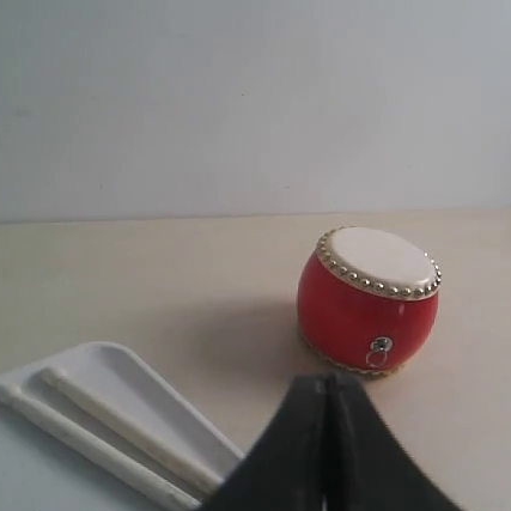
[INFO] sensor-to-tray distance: 14.4 inches.
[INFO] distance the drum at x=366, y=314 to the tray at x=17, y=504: 11.3 inches.
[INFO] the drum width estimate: 5.2 inches.
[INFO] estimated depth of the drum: 20.0 inches.
